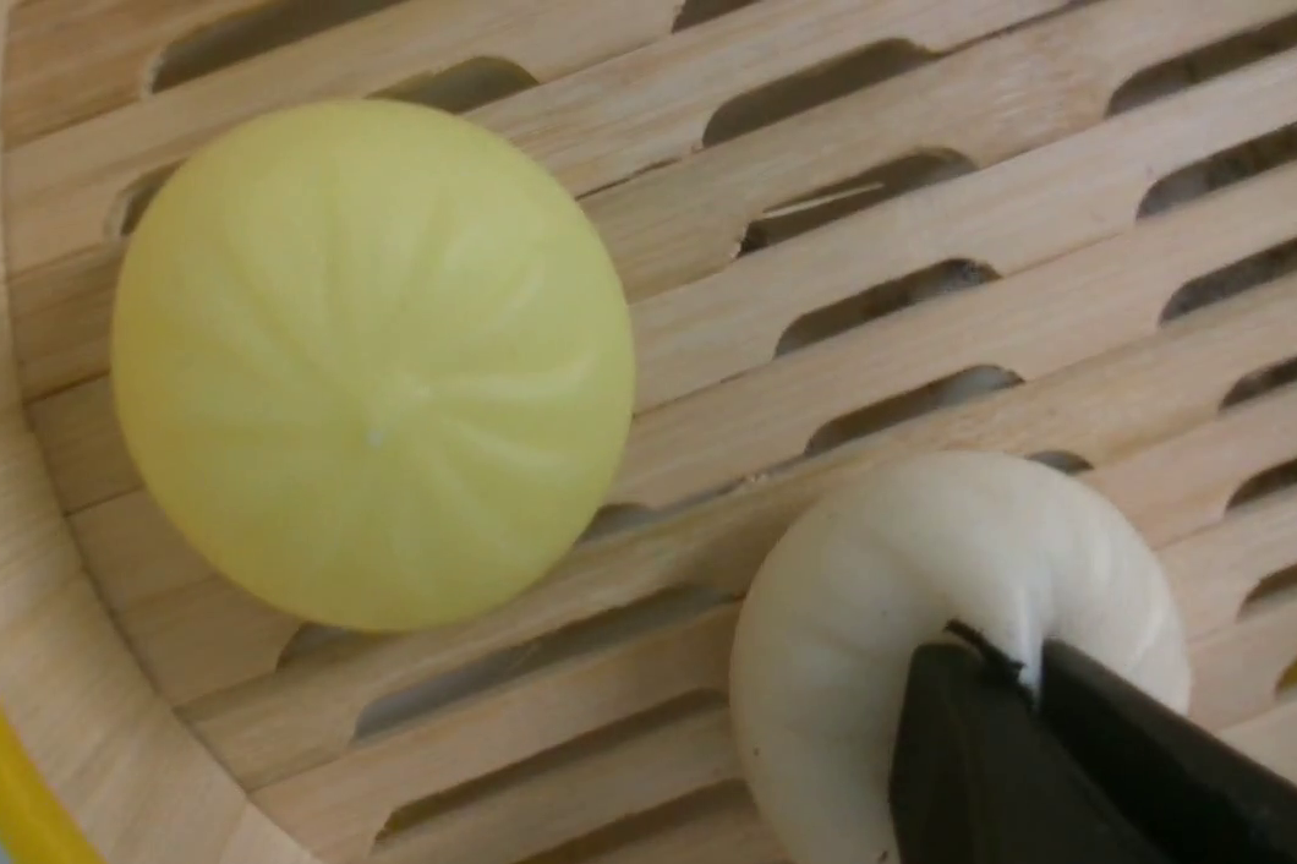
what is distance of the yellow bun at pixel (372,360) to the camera I'd say 0.10 metres.
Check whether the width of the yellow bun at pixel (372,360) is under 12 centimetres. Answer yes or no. Yes
